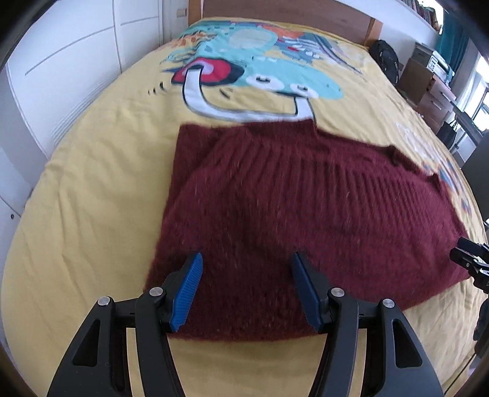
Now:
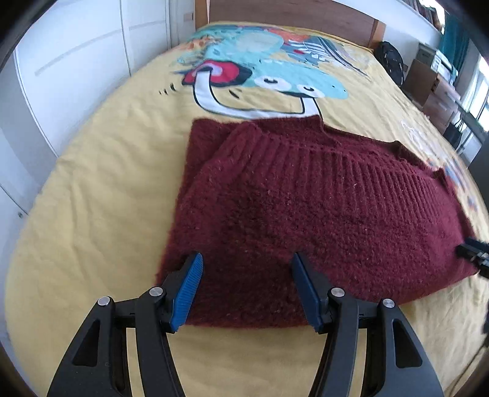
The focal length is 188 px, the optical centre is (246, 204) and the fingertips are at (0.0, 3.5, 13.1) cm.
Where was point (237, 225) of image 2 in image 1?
[225, 238]
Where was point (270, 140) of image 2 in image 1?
[260, 147]
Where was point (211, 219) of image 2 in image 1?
[197, 232]
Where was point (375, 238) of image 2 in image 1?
[367, 251]
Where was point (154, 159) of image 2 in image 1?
[142, 167]
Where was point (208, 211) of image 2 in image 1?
[194, 225]
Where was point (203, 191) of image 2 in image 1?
[189, 204]
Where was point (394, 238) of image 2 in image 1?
[387, 249]
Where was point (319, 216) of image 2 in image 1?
[310, 228]
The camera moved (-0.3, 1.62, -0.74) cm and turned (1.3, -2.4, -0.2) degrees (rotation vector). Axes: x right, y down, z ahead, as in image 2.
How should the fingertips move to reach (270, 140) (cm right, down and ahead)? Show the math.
In image 1: (260, 147)
Lens distortion: too large to triangulate
Depth ≈ 21.2 cm
Right of the camera ≈ 2.8 cm
Down from the camera ≈ -7.5 cm
Offset = (right, down, depth) - fingertips = (2.8, -7.5, 21.2) - (0.0, 3.5, 13.1) = (2.8, -11.0, 8.1) cm
Between the fingers? no
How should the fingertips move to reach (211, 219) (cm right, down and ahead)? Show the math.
In image 1: (197, 232)
Lens distortion: too large to triangulate
Depth ≈ 14.6 cm
Right of the camera = (x - centre x) × depth / focal length = (211 - 246) × 14.6 / 188 = -2.7 cm
Down from the camera = (y - centre y) × depth / focal length = (219 - 204) × 14.6 / 188 = 1.2 cm
Offset = (right, down, depth) - fingertips = (-2.7, 1.2, 14.6) - (0.0, 3.5, 13.1) = (-2.7, -2.3, 1.5) cm
Between the fingers? no
